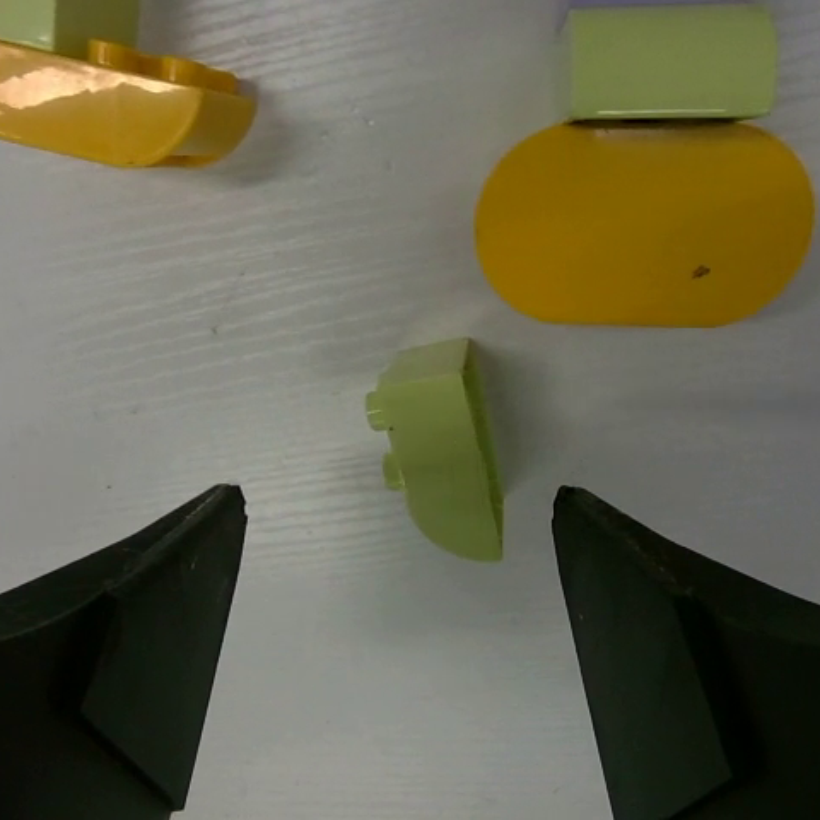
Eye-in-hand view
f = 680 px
As a diptych made by cutting this image in two, which panel shows the yellow-green block located at <670, 62>, right or left? right
Which side edge of the image is the yellow-green block located at <670, 62> not nearer to than the small yellow-green plastic brick located at <445, 448>, left or right? left
If the photo is rotated 90 degrees clockwise, which ends up farther right: the yellow-green block located at <670, 62> or the small yellow-green plastic brick located at <445, 448>? the yellow-green block
